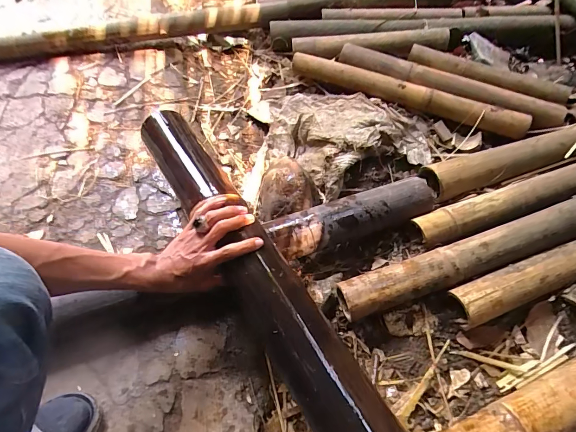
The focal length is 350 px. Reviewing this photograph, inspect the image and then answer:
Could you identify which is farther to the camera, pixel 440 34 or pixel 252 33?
pixel 252 33

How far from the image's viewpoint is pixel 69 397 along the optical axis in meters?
0.521

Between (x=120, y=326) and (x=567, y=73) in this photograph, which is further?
(x=567, y=73)

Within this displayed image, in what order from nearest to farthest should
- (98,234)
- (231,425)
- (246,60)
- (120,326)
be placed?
(231,425) < (120,326) < (98,234) < (246,60)

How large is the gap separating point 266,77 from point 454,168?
0.557m

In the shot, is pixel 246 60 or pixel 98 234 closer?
pixel 98 234

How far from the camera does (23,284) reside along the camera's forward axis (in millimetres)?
264

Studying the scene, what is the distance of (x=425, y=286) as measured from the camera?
0.593 m

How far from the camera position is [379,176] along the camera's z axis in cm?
74.8

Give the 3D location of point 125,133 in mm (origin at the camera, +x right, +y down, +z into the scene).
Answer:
(-394, -201, 859)

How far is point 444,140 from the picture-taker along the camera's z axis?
2.675 feet

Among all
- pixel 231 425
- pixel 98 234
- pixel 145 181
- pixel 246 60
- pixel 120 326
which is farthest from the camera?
pixel 246 60

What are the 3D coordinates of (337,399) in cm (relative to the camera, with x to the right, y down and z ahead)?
(5.5, 20.2, 38.9)

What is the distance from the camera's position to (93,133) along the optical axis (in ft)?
2.812

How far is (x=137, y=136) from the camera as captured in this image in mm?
844

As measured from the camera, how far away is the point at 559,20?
93.8cm

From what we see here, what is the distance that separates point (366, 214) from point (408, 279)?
0.130 m

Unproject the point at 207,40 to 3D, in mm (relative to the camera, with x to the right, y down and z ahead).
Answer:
(-241, -527, 1058)

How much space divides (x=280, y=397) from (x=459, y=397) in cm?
28.3

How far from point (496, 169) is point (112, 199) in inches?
31.34

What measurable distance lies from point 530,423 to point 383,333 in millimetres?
228

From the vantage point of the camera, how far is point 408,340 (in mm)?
605

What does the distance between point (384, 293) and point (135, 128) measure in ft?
2.288
